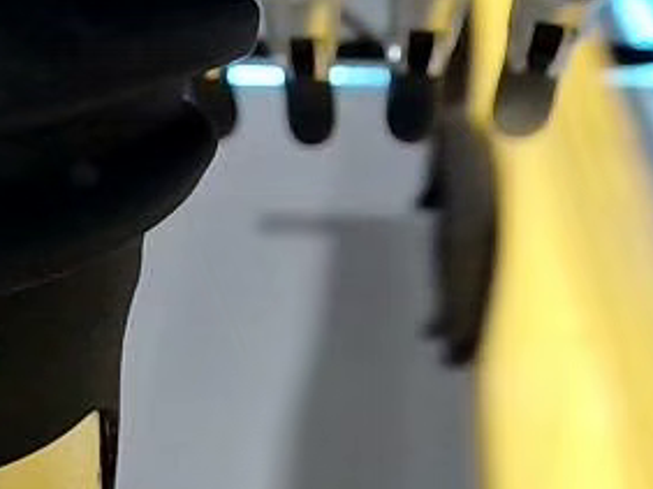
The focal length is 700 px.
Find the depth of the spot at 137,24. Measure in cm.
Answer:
Roughly 6.1 cm.
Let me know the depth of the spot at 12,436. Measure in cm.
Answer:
Roughly 8.3 cm.
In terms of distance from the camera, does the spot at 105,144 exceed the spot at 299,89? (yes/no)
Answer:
No.
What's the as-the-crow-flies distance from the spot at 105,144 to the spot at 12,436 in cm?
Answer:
Roughly 3.7 cm.
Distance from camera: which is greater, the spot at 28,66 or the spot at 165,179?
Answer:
The spot at 165,179.
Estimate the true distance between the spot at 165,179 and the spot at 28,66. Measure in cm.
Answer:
Roughly 2.4 cm.
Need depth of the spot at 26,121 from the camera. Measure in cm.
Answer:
Roughly 6.0 cm.
